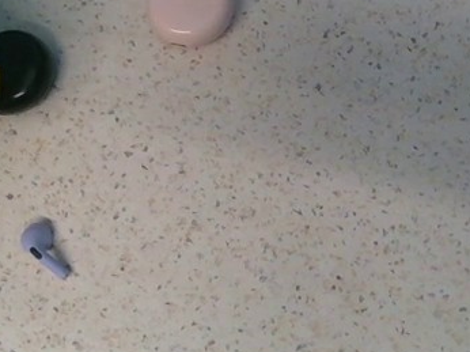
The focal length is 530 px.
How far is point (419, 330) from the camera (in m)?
0.255
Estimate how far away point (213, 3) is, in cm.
29.0
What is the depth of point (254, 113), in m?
0.292
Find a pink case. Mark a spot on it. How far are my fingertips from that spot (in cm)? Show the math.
Where the fingertips would meet: at (235, 311), depth: about 9.3 cm
Pink case: at (193, 3), depth: about 29.2 cm
Ahead = object depth - fingertip depth = 29.2 - 9.3 = 19.9 cm
Right of the fingertips: about -2.0 cm
Down from the fingertips: about -9.5 cm
Total distance = sqrt(ahead^2 + right^2 + down^2) = sqrt(19.9^2 + (-2.0)^2 + (-9.5)^2) = 22.1 cm
